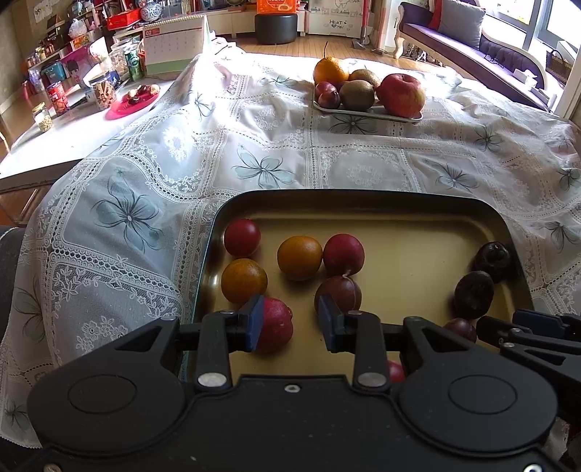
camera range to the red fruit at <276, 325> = 186 millimeters
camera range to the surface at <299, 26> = 2084 millimeters
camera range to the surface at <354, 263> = 223 millimeters
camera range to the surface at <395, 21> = 1739 millimeters
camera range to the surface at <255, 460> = 37 millimeters
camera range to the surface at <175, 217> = 258 millimeters
